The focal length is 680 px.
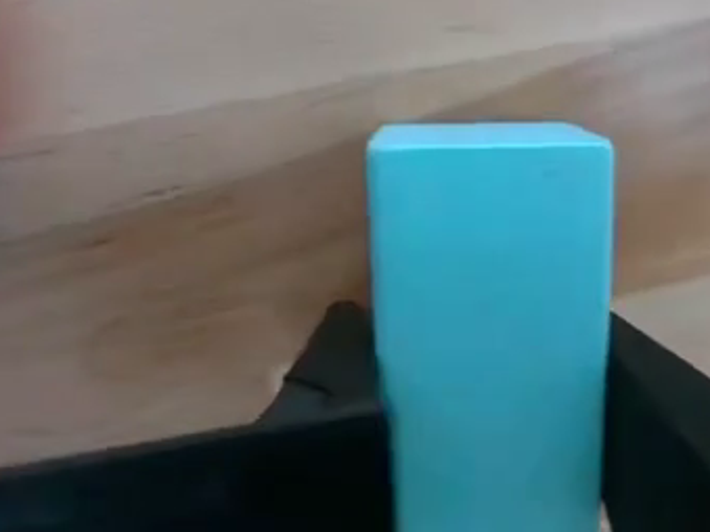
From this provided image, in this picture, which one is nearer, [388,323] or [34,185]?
[388,323]

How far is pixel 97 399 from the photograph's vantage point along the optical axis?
0.377 ft

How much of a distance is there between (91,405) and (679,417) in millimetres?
89

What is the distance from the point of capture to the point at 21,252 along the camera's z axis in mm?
109

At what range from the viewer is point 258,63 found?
100 mm

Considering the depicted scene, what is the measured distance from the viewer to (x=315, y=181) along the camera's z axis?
0.342 feet

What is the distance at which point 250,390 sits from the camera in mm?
114

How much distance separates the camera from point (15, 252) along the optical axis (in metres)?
0.108

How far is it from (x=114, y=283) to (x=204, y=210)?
0.058 feet

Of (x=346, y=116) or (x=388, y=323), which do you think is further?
(x=346, y=116)

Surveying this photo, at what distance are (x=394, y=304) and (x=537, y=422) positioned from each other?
0.023 meters

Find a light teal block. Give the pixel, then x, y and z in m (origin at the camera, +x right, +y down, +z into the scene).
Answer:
[486,329], at (0.016, 0.008, 0.080)

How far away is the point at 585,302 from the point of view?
0.079m

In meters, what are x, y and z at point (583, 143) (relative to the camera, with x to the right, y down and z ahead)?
(0.026, -0.014, 0.075)

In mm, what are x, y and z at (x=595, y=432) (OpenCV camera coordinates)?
(30, 21, 83)

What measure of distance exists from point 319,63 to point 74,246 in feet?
0.147

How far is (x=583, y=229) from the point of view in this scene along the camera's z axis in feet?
0.253

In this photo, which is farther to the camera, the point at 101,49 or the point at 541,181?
the point at 101,49
